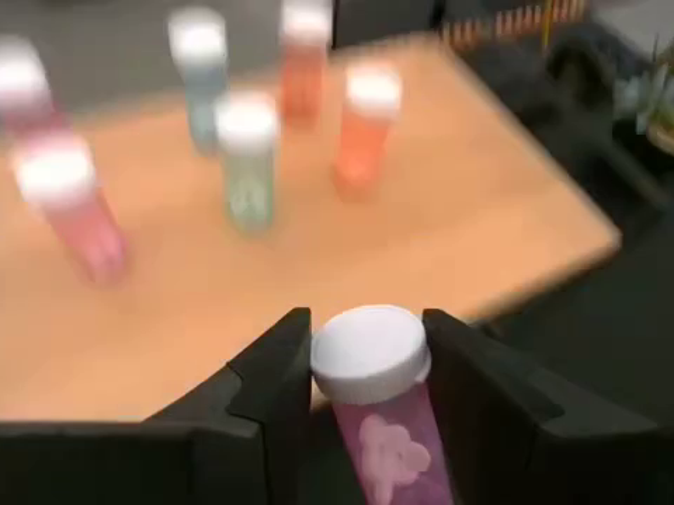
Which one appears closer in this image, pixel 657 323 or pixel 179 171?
pixel 179 171

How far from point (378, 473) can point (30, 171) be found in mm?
152

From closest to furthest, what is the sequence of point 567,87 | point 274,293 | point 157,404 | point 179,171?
point 157,404 → point 274,293 → point 179,171 → point 567,87

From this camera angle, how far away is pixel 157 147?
0.25m

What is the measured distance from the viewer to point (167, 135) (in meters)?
0.25

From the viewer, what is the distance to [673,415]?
37.0cm

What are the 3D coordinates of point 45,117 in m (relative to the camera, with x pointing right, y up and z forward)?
(-0.129, 0.060, 0.196)

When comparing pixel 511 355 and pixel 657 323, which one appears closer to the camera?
pixel 511 355

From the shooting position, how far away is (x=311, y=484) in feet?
0.99

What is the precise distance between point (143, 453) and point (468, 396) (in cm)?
6.0

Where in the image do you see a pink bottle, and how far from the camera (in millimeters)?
(379, 422), 96 millimeters

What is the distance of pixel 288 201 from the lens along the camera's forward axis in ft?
0.80

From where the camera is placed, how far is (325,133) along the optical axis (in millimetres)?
272

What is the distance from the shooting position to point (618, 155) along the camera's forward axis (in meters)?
0.50

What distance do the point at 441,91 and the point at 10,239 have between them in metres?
0.27

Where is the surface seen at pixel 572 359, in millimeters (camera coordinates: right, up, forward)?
(196, -90, 383)

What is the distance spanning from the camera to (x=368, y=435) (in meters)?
0.10

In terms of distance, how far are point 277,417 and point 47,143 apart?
0.663 ft
